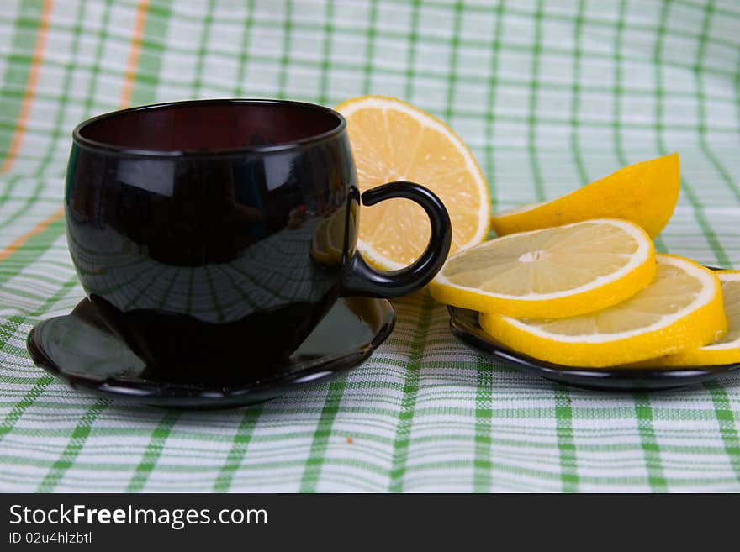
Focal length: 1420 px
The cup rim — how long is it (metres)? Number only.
0.063
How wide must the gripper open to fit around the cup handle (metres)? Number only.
0.026
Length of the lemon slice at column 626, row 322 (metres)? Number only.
0.056
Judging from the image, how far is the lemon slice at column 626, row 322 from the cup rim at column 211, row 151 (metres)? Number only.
0.111
